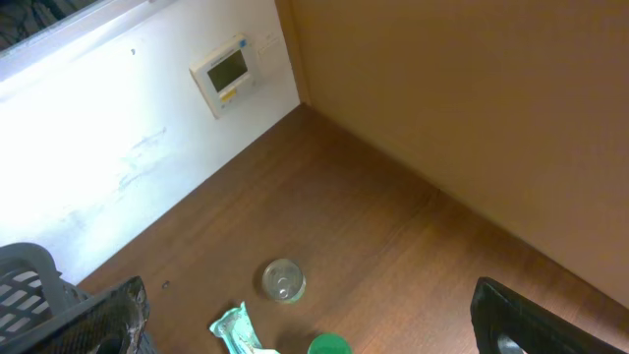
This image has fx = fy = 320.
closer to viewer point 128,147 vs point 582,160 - point 582,160
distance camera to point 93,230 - 616 millimeters
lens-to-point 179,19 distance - 500 millimeters
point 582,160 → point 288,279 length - 471 millimeters
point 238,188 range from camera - 734 millimeters
